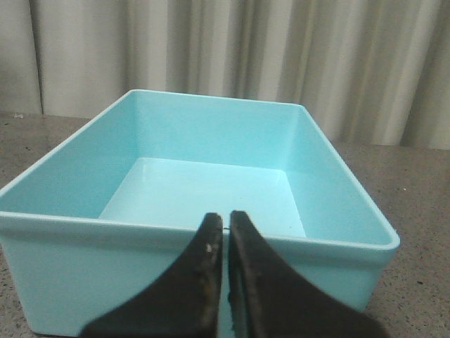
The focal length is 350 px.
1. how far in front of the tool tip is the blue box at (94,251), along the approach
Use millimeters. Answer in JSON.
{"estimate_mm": 74}
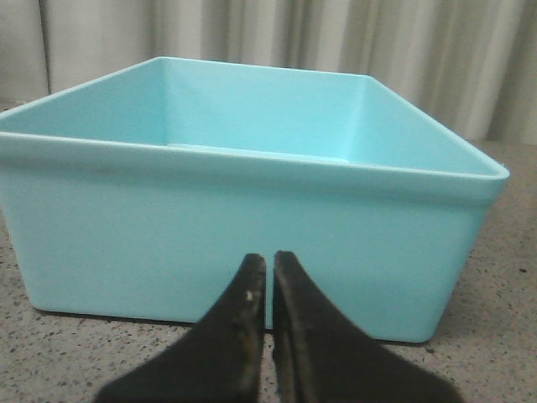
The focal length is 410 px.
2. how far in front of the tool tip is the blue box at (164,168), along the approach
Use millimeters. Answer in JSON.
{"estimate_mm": 76}
